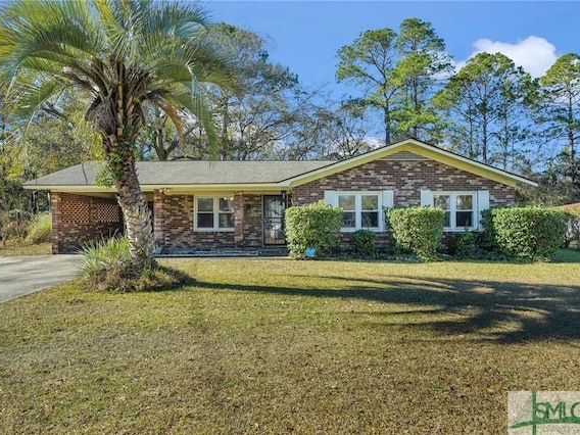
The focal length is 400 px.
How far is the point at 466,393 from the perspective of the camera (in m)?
3.48

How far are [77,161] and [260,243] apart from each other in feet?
56.1

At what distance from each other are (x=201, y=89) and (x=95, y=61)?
7.04 feet

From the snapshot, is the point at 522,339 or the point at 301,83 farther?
the point at 301,83

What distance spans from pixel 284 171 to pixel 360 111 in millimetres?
17143

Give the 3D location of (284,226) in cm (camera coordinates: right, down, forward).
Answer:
(-22, 34, 1593)

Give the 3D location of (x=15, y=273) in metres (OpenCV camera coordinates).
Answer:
(-7.09, 1.44, 10.34)

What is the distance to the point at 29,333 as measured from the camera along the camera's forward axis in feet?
17.0

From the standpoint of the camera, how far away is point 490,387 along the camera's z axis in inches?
142

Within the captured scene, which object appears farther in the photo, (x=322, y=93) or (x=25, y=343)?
(x=322, y=93)

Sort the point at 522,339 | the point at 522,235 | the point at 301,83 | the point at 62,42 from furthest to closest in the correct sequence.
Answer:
1. the point at 301,83
2. the point at 522,235
3. the point at 62,42
4. the point at 522,339

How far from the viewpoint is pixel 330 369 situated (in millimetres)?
4008

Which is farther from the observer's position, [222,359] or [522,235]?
[522,235]

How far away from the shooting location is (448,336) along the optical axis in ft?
16.6

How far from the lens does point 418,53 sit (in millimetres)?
31463

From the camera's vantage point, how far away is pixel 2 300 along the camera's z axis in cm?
705

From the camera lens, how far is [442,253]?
14.1 m

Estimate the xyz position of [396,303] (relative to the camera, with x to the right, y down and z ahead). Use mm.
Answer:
(1813, 1466, 6867)

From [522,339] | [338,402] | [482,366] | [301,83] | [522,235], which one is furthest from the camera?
[301,83]

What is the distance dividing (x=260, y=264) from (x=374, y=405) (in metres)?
8.66

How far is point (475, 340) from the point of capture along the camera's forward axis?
193 inches

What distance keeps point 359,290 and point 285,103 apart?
2246 cm

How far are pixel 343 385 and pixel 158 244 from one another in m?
13.4
